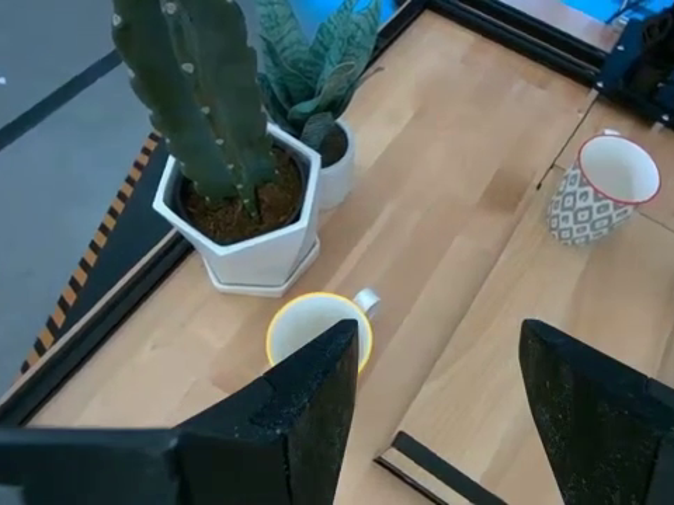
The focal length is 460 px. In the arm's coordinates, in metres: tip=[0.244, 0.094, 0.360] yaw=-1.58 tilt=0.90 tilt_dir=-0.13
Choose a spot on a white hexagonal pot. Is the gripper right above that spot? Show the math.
White hexagonal pot: at (259, 265)
Going straight down, the gripper lands at: (351, 478)
Offset right in the picture ≈ -0.101 m
Offset up in the picture ≈ 0.173 m
Picture right, in the arm's axes = (cos(yaw), sin(yaw)) = (cos(-1.58), sin(-1.58)) = (-0.009, -1.000)
Picture up, in the arm's axes = (-sin(yaw), cos(yaw)) = (1.000, -0.009)
Move = offset right * picture right + offset up * picture up = -0.101 * (-0.009, -1.000) + 0.173 * (1.000, -0.009) = (0.174, 0.099) m
Target = tip + move = (0.244, 0.094) + (0.174, 0.099) = (0.418, 0.193) m
Length of the move = sqrt(0.174^2 + 0.099^2) = 0.200 m
Lined up (within 0.02 m)? 0.200 >= 0.02, so no
